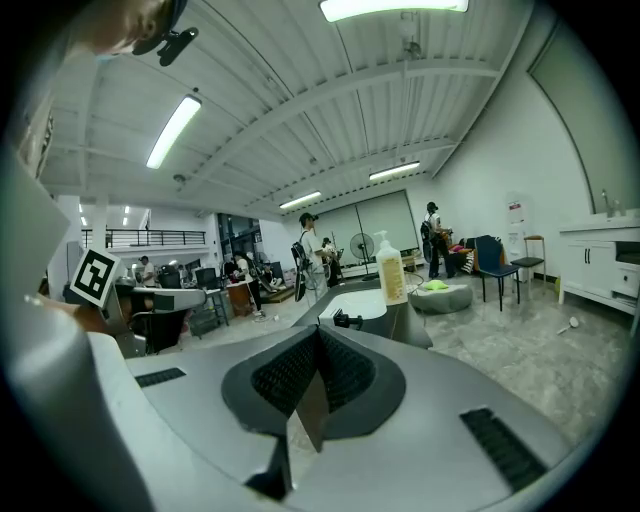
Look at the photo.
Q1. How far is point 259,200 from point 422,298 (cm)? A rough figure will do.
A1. ~439 centimetres.

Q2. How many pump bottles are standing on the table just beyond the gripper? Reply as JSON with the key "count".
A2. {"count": 1}

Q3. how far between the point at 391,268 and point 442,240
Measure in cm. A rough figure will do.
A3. ~316 centimetres.

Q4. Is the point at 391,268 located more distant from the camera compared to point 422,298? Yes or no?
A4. No.

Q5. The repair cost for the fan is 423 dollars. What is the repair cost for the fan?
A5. 423 dollars

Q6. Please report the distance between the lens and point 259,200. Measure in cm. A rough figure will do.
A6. ~404 centimetres.

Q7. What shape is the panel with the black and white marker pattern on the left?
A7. It is square.

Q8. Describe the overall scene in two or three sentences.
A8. A wide fisheye view shows a large indoor room with a white ribbed ceiling, bright light fixtures and a grey floor. Several people are standing or sitting around the room among tables and chairs. A gripper fills the foreground.

